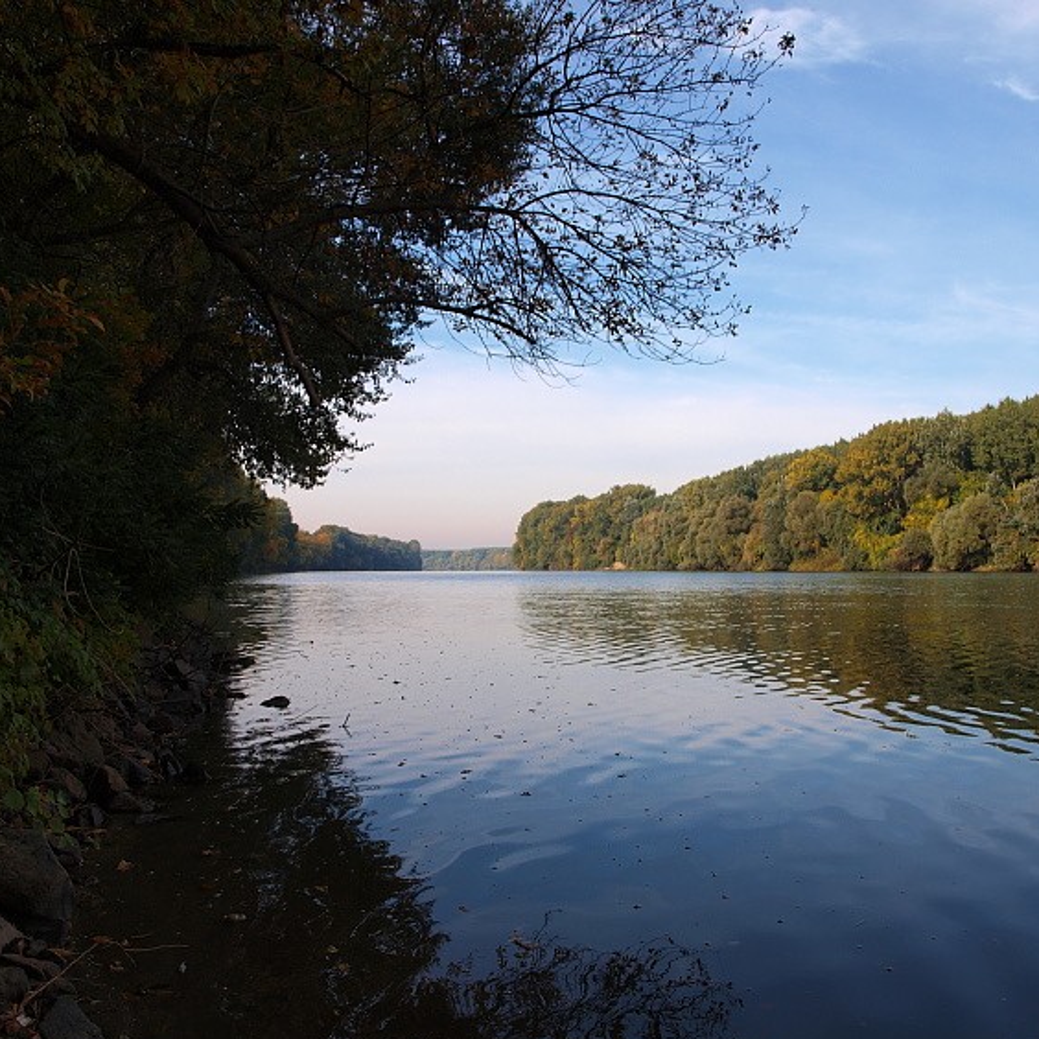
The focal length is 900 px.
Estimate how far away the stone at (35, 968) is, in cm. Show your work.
Opposite edges: (1, 958), (60, 974)
Physical size: about 35.5 cm
Size in the image = sqrt((60 - 1)^2 + (974 - 958)^2) = 61 px
Distance = focal length * physical size / size in the image = 900 * 35.5 / 61 = 523.8 cm
